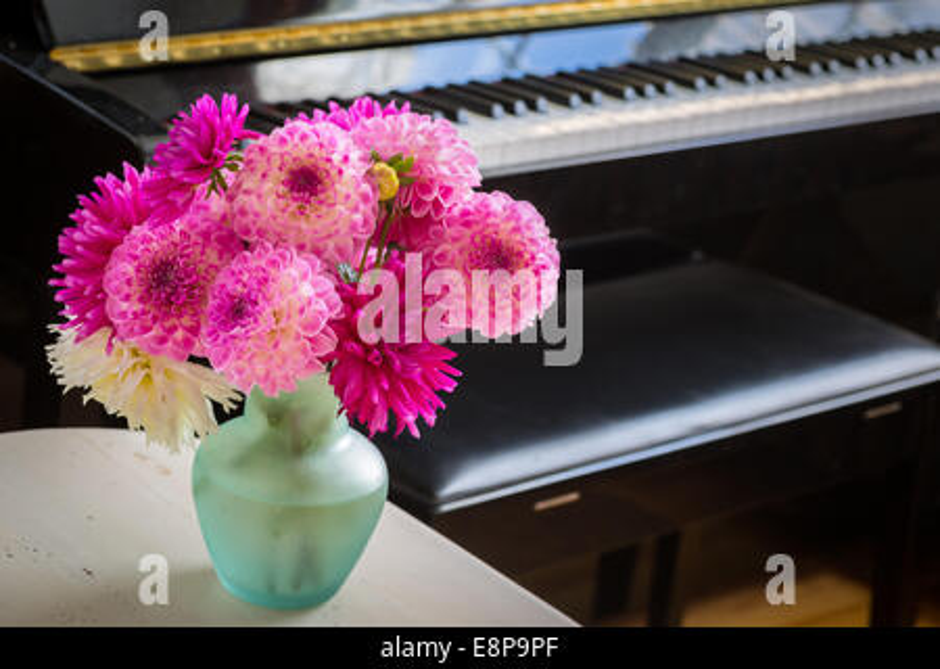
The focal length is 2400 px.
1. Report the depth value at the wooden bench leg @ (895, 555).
97.2 in
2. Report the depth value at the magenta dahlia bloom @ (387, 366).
56.4 in
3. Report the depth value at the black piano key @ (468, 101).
90.2 in
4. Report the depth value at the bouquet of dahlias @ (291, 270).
55.0 in
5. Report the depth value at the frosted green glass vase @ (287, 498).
59.2 in
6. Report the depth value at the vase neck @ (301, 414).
59.4 in
